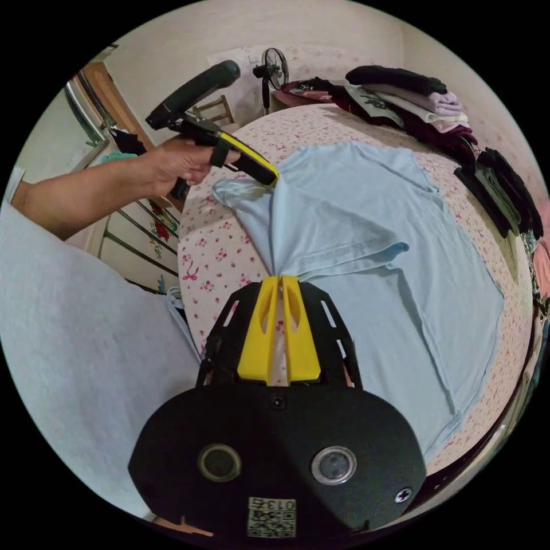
Operator: Please report the distance between the lens and the spot at (377, 171). (Unit: mm) Roughly is fine. Spell it out.
Robot: two hundred twenty-one millimetres
Operator: Compare the spot at (377, 326) with the spot at (296, 203): which one is closer to the camera?
Robot: the spot at (377, 326)
Operator: Work out which of the spot at (208, 404) and the spot at (179, 185) is closer to the camera.
Robot: the spot at (208, 404)
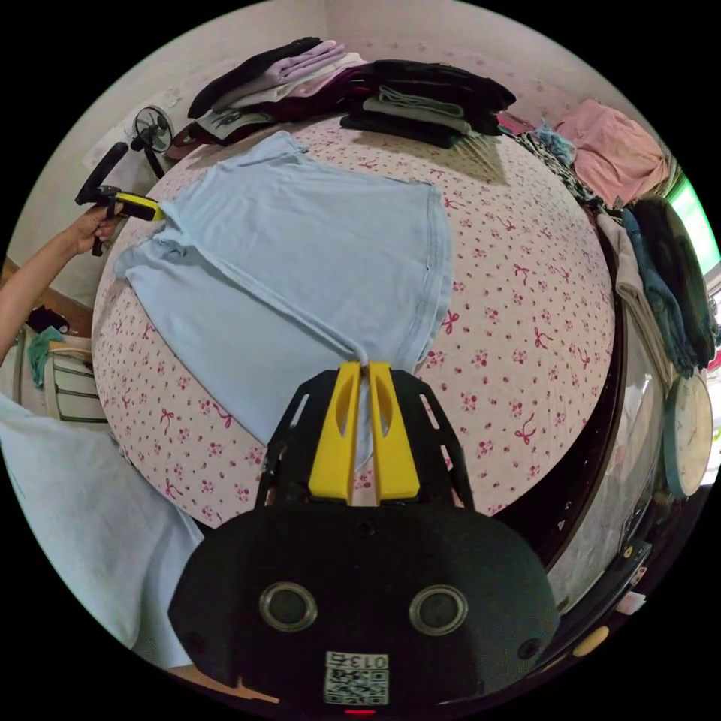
Operator: Please report the distance between the lens and the spot at (362, 296). (Unit: mm) Roughly is fine. Spell it out.
Robot: one hundred eighty-three millimetres
Operator: Compare the spot at (212, 459) with the spot at (324, 454): which one is closer to the camera?
Robot: the spot at (324, 454)
Operator: Work out which of the spot at (214, 285) and the spot at (408, 550) is closer to the camera.
Robot: the spot at (408, 550)
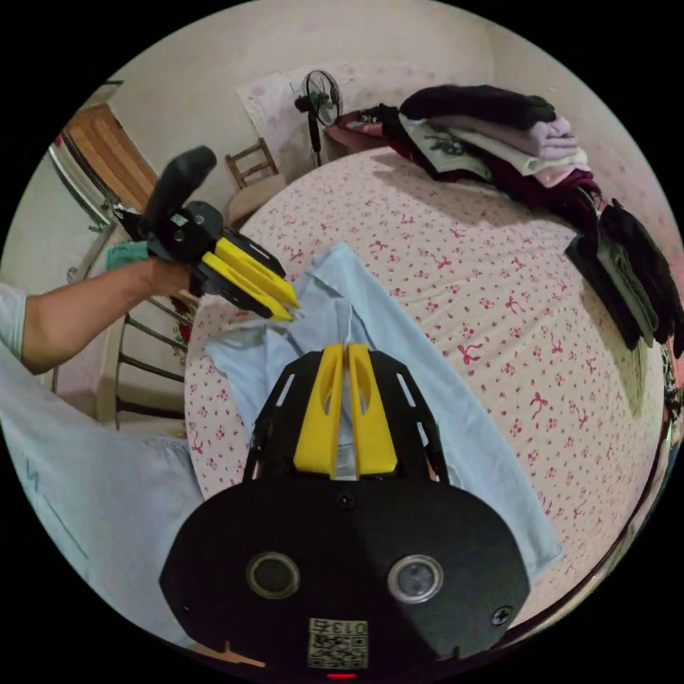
Operator: Please report the distance between the lens and the spot at (244, 302). (Unit: mm) Roughly is fine. Spell it out.
Robot: one hundred seventy-five millimetres
Operator: Compare the spot at (343, 240) with the spot at (355, 284): which one is closer to the camera?
Robot: the spot at (355, 284)
Operator: Work out which of the spot at (429, 265) and the spot at (211, 268) is closer to the camera.
Robot: the spot at (211, 268)
